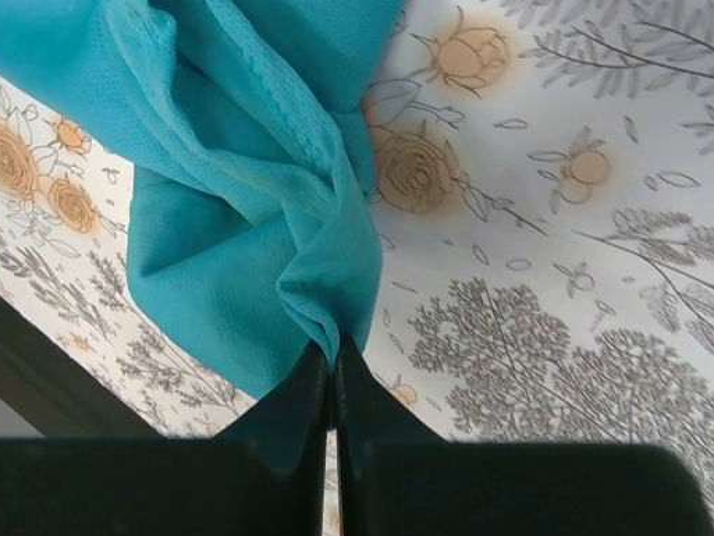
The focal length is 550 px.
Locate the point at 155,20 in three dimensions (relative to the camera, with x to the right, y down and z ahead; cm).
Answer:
(-5.5, -6.7, 14.5)

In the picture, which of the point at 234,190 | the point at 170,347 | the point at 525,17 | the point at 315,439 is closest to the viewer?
the point at 315,439

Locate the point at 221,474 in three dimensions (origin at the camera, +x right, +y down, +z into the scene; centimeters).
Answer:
(-0.8, 1.2, 3.3)

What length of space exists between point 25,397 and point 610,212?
0.40 m

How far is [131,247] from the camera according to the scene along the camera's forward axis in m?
0.17

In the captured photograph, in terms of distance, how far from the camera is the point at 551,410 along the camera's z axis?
200 millimetres

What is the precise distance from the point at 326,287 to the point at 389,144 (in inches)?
2.21

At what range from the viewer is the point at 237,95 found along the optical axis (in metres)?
0.16

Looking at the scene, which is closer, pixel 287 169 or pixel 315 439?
pixel 315 439

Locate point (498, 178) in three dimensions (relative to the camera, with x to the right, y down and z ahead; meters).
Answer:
(0.042, -0.027, 0.165)

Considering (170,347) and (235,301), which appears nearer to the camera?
(235,301)

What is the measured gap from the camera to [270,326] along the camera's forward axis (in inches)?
5.98

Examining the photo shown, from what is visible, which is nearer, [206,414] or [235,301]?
[235,301]

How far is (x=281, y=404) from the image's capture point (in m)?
0.09

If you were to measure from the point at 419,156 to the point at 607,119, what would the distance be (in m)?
0.05

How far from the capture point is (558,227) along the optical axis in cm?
16.5

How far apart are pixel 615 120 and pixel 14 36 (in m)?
0.20

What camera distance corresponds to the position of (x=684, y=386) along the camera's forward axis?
174 millimetres

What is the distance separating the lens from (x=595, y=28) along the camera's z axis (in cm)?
13.7

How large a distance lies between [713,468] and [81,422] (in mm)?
360

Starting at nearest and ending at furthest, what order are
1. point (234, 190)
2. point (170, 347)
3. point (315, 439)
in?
point (315, 439) → point (234, 190) → point (170, 347)

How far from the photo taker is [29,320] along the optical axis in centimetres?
32.6

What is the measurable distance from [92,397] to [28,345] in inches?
2.13
